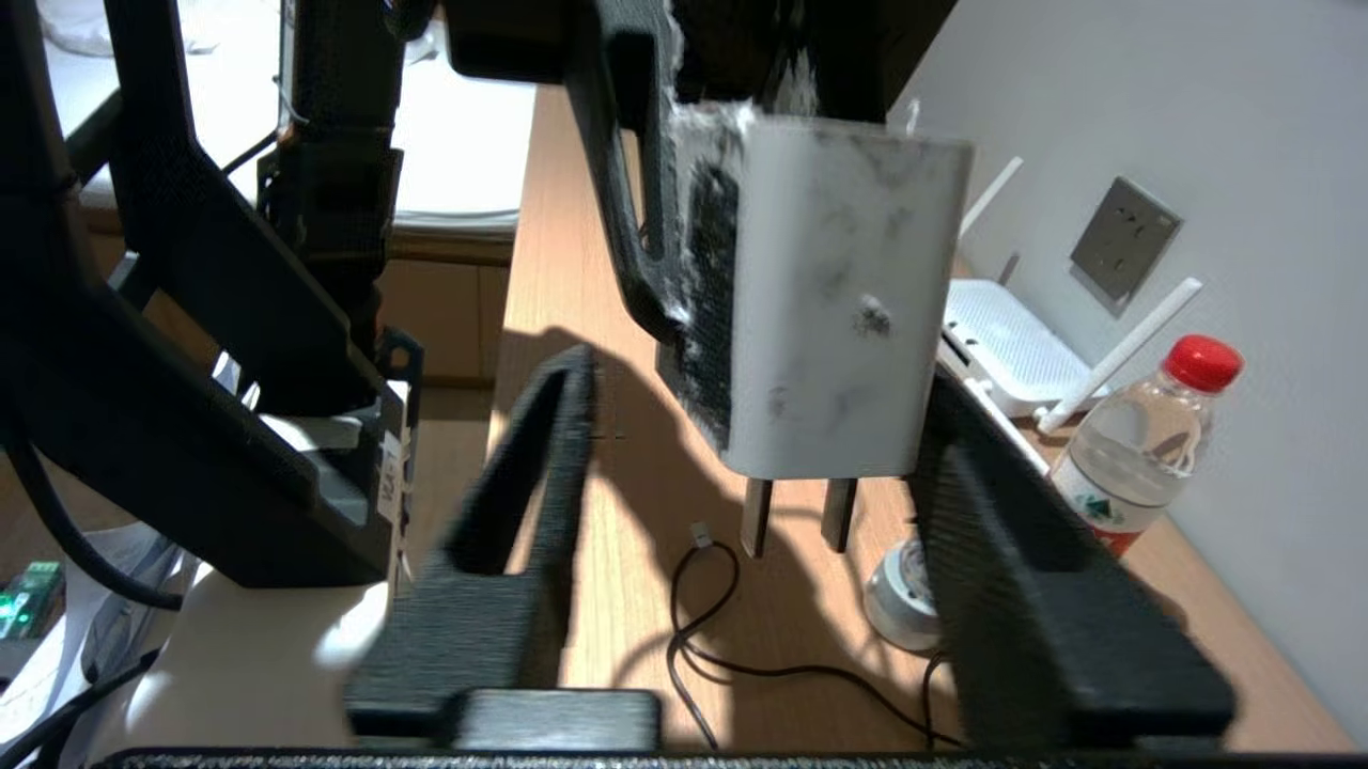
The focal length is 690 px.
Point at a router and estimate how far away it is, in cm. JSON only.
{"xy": [1004, 347], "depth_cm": 69.2}
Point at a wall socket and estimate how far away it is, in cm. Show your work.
Pixel: (1123, 237)
Opposite edges: (1093, 280), (1151, 198)
Size in pixels = √((1151 - 1093)² + (280 - 198)²) = 100 px
Real size ≈ 9.5 cm
Depth = focal length · real size / size in pixels = 690 · 9.5 / 100 = 65.5 cm
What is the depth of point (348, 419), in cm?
28.8
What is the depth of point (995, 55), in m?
0.889
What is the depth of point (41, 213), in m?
0.157
